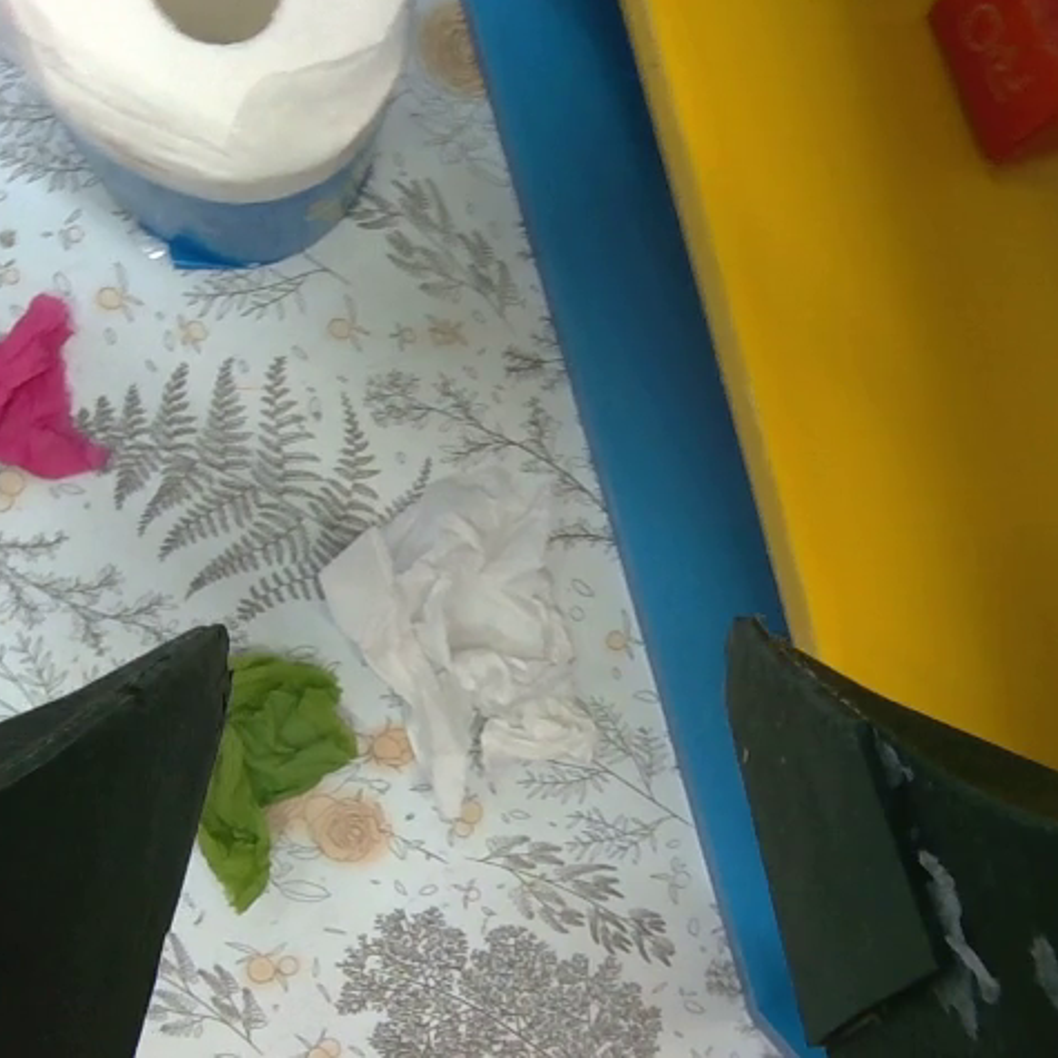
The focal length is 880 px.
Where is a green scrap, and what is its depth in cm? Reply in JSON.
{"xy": [288, 736], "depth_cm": 34.3}
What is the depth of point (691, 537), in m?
0.381
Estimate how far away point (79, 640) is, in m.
0.338
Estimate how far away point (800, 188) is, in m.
0.238
